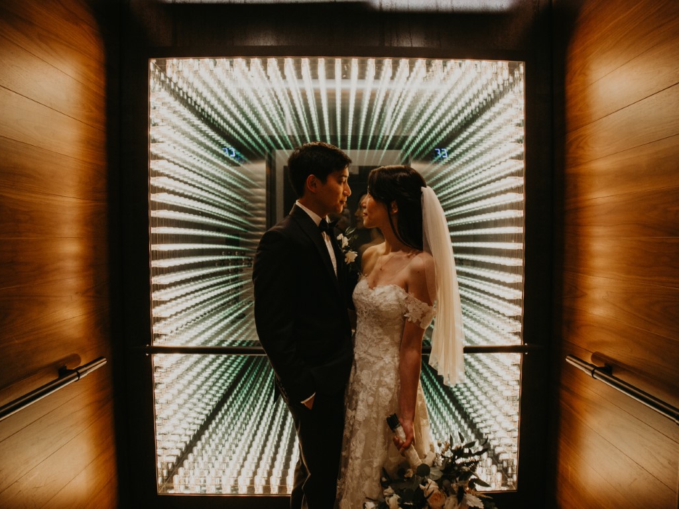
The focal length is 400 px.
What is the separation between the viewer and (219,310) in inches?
83.6

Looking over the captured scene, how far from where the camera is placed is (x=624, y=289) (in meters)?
1.52

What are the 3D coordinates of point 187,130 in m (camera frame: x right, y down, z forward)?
(-0.77, -0.63, 2.07)

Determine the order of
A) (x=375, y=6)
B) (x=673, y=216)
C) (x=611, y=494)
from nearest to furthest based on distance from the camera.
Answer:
(x=673, y=216) → (x=611, y=494) → (x=375, y=6)

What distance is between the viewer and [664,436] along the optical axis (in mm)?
1350

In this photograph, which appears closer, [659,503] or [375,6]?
[659,503]

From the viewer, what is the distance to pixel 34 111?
1577 millimetres

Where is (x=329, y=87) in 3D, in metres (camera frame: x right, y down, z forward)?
(-0.05, -0.85, 2.05)

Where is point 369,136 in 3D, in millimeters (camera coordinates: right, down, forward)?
(157, -610, 2076)

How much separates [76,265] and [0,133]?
0.61 metres

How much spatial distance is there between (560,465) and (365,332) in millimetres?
1264

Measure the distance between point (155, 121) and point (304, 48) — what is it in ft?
2.70

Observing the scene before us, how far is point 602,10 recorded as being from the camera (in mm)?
1652

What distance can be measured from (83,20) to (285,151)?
3.40 feet

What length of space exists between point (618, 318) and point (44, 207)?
231 cm

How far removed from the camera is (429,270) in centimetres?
155

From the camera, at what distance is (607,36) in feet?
5.30

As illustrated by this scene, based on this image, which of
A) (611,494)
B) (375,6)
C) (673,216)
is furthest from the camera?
(375,6)

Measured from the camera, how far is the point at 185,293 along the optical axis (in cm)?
211

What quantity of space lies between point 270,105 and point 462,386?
5.86ft

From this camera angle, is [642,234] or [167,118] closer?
[642,234]

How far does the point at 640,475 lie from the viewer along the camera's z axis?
1457mm

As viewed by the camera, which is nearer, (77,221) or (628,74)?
(628,74)
